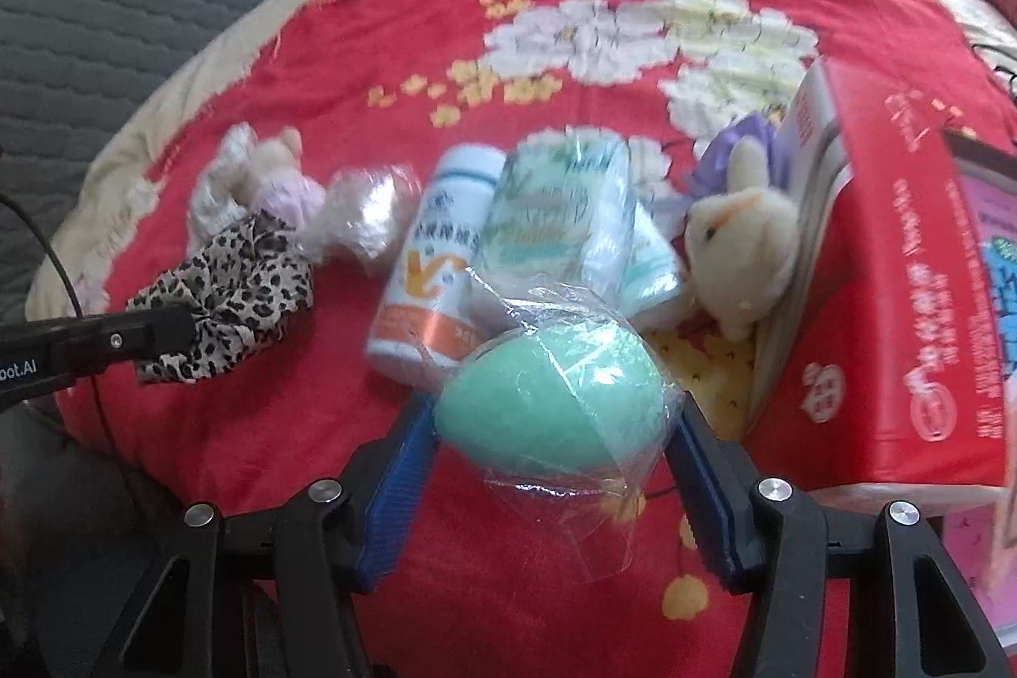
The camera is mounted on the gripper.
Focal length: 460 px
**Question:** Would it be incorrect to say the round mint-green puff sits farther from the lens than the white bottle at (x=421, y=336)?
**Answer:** Yes

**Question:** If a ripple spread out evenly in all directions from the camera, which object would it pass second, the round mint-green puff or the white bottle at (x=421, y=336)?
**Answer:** The white bottle

